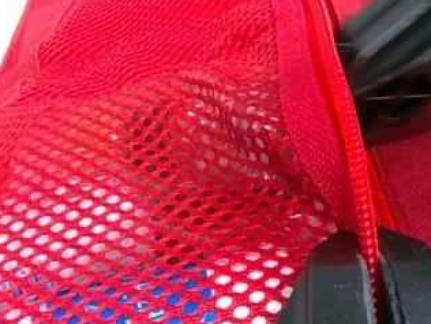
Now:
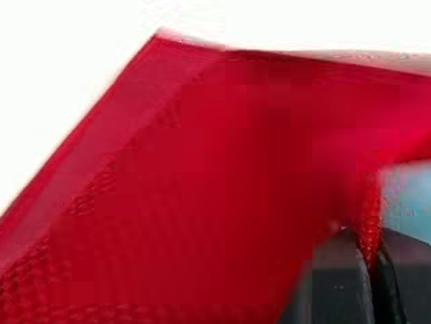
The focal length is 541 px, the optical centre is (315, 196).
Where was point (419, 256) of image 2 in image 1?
on the gripper
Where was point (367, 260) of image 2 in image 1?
on the gripper
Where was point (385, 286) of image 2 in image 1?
on the gripper
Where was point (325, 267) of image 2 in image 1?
on the gripper
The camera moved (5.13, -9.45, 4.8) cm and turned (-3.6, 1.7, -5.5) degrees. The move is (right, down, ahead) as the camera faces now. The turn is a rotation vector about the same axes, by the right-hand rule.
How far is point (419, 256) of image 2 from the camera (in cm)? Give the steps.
In image 1: it moves with the camera, so can't triangulate
Depth ≈ 7.6 cm
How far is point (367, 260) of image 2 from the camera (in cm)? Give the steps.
In image 1: it moves with the camera, so can't triangulate
Depth ≈ 7.9 cm
